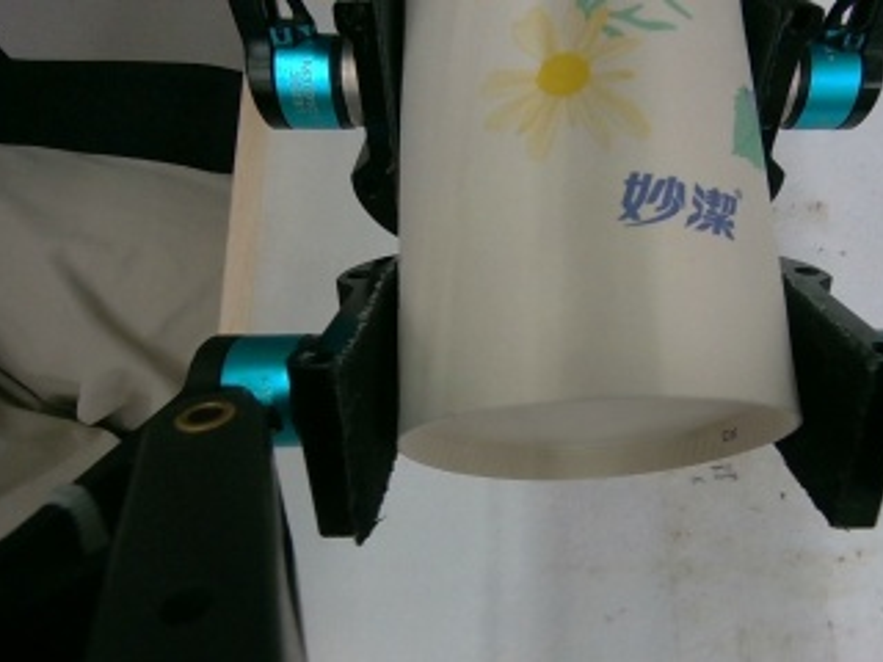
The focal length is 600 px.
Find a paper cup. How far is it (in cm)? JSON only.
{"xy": [597, 365], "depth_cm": 6.3}
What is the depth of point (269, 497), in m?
0.057
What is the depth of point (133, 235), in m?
0.343
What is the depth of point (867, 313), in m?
0.220
